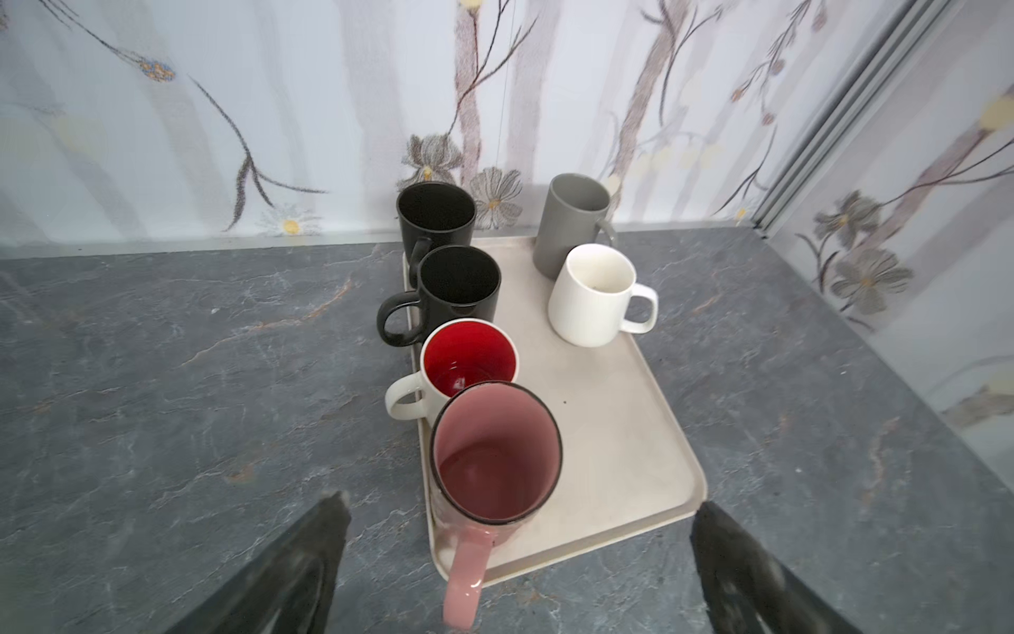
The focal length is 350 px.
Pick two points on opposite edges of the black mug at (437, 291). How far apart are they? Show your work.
Physical size ≈ 12.2 cm
Endpoints: (378, 310), (500, 273)
Size in the image = √((500 - 378)² + (310 - 273)²) = 127 px
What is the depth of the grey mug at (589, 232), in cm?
43.9
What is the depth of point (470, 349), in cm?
33.9
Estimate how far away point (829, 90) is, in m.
0.60
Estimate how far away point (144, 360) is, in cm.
33.8
